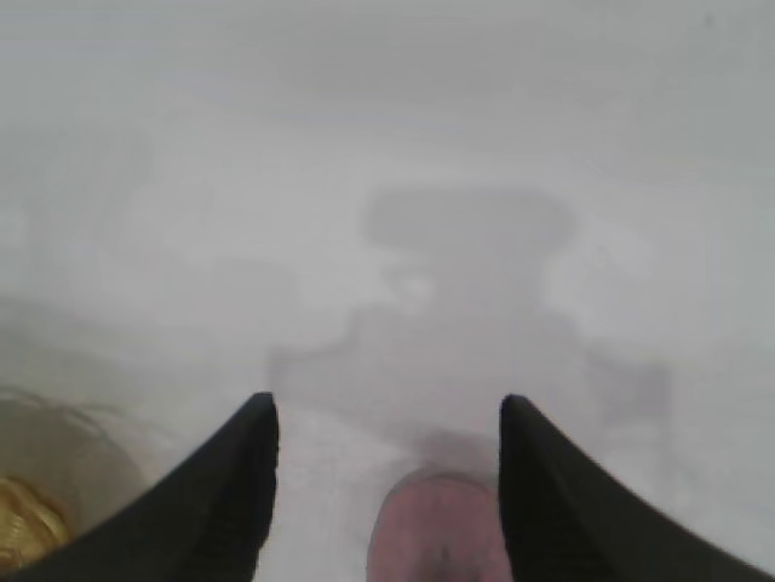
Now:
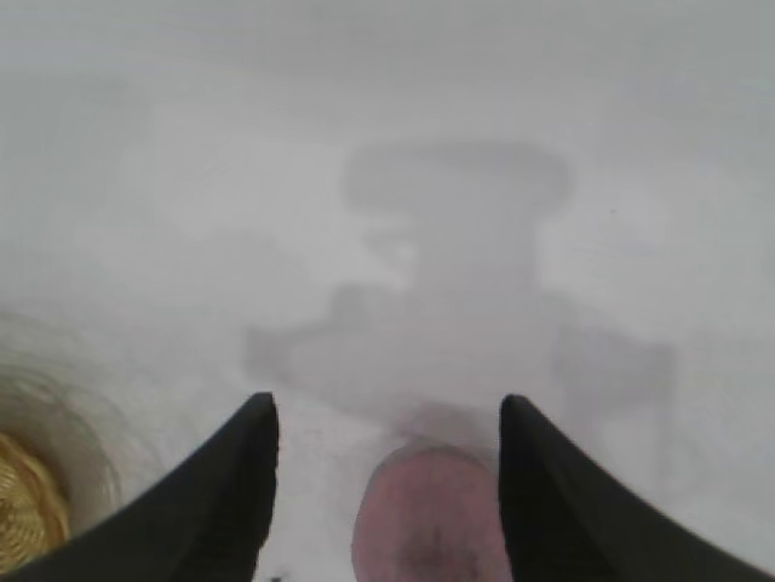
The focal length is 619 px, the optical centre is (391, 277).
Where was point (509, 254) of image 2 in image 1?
[512, 289]
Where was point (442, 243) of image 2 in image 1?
[450, 278]
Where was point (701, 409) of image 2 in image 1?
[697, 437]
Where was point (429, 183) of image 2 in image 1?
[437, 223]
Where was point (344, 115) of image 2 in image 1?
[359, 162]
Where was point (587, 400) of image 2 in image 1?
[588, 428]
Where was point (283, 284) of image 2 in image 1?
[302, 316]
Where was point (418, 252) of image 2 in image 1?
[427, 287]
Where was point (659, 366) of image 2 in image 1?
[656, 396]
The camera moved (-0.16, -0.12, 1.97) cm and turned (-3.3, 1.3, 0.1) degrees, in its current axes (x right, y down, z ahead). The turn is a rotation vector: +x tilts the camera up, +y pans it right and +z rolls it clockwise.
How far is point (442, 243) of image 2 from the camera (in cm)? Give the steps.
Match in image 1: (450, 278)
Lens distortion: small
Corrected for the turn = (450, 278) rotated by (3.3, -1.3, -0.1) degrees = (436, 242)
Disparity in x = 436 - 442 = -6 px, too small to triangulate
Depth ≈ 26.6 cm
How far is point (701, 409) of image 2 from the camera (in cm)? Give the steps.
Match in image 1: (697, 437)
Lens distortion: small
Corrected for the turn = (697, 437) rotated by (3.3, -1.3, -0.1) degrees = (676, 397)
Disparity in x = 676 - 701 = -25 px
Pixels from centre = 676 - 391 = 285 px
Depth = (focal length × move right - pixels from centre × move ahead) / disparity = (619 × (-0.16) - 285 × 1.97) / (-25) = (-99.04 - 561.45) / (-25) = -660.49 / (-25) = 26.4 cm
